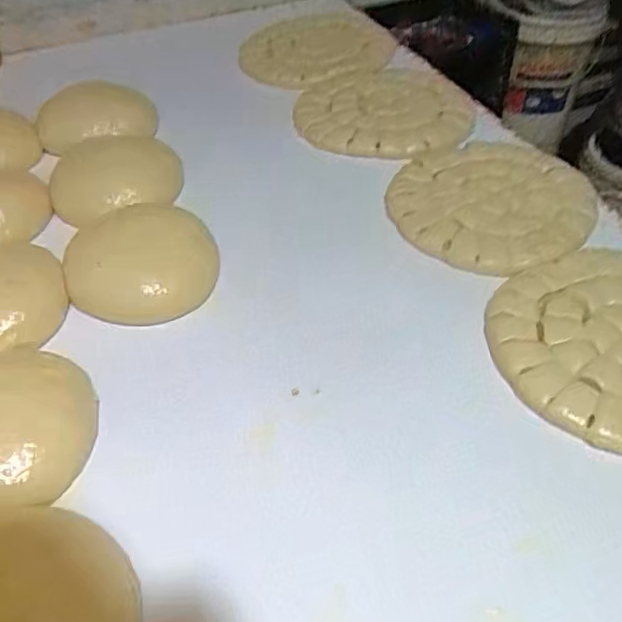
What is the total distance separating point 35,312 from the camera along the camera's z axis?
72.1 centimetres

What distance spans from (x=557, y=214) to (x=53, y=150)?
0.806 meters

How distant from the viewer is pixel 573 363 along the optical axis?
0.664 meters

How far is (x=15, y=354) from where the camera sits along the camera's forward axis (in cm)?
68.3

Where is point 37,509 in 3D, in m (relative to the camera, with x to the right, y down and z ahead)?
(-0.251, 0.182, 0.552)

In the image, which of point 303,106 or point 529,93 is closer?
point 303,106

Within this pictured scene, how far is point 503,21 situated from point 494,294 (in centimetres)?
101.2

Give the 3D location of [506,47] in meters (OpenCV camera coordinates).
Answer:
(0.462, -0.623, 1.422)

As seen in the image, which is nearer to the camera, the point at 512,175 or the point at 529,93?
the point at 512,175

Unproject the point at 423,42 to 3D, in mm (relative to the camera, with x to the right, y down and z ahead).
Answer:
(276, -658, 1475)

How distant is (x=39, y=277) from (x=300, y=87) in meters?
0.600

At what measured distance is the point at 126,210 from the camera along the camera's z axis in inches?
31.66

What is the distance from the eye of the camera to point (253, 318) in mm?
764

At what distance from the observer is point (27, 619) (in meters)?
0.467

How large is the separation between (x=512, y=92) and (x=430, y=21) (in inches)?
10.31

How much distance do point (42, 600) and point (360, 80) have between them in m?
0.917

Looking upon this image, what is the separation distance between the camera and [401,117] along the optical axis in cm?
97.7

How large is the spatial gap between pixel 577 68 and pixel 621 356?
1120 millimetres

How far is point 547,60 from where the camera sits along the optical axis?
144.3 centimetres

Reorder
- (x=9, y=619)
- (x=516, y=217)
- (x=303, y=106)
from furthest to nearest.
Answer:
1. (x=303, y=106)
2. (x=516, y=217)
3. (x=9, y=619)

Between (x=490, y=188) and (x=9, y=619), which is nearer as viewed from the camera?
(x=9, y=619)

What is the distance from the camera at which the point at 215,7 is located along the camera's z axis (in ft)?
4.546

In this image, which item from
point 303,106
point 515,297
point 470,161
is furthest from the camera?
point 303,106
